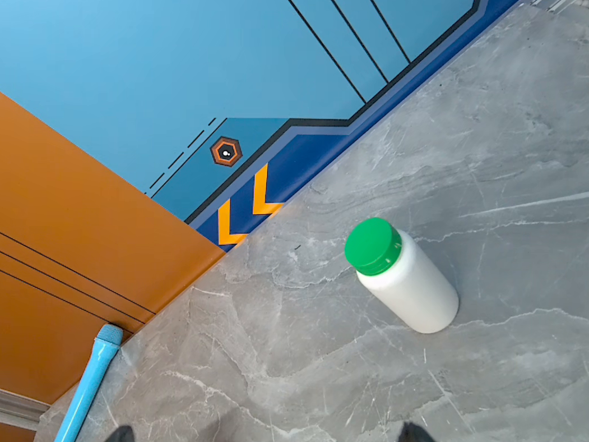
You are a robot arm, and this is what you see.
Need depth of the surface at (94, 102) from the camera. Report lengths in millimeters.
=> Approximately 475 mm.
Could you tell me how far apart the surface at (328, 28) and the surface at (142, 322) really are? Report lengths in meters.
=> Approximately 0.595 m.
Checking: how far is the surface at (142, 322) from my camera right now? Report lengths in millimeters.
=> Approximately 730 mm.
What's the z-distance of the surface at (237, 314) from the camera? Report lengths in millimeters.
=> Approximately 517 mm.
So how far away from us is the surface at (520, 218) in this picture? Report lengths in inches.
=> Approximately 13.1 in.
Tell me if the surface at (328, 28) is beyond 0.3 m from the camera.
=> Yep.
